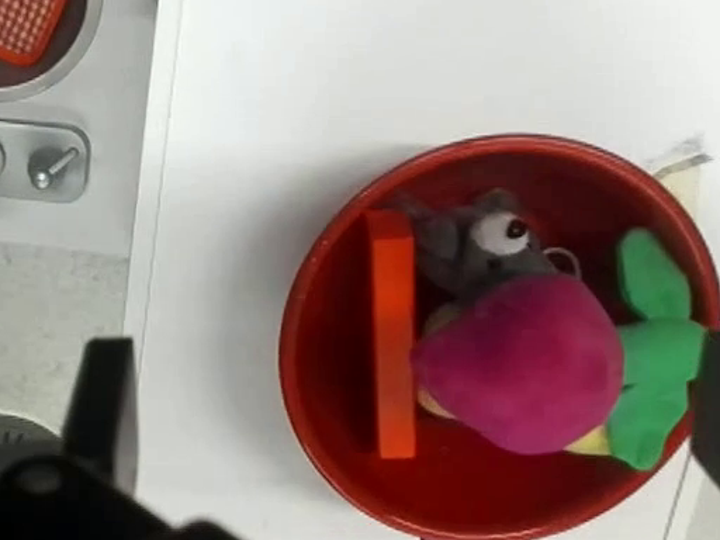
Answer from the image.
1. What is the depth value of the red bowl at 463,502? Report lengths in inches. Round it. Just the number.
16
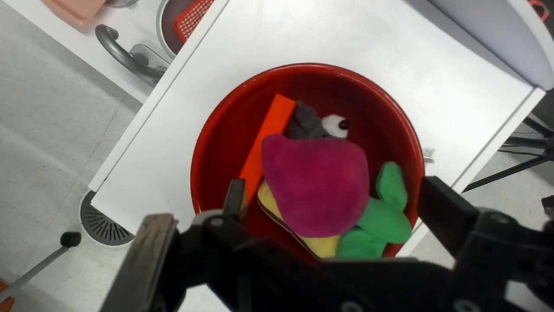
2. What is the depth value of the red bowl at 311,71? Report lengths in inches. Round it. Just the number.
8
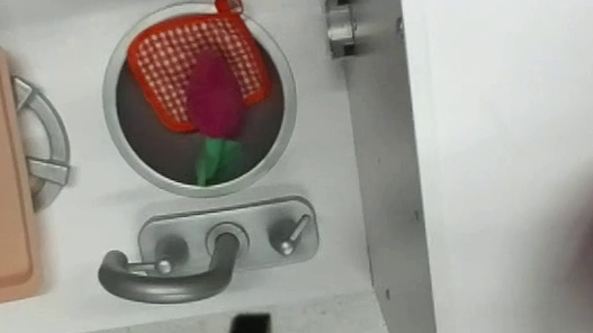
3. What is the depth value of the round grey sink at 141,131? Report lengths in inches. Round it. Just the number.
29
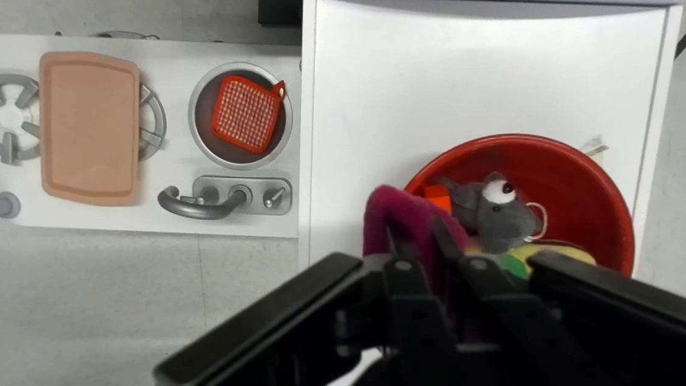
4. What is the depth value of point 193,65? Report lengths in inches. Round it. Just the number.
27
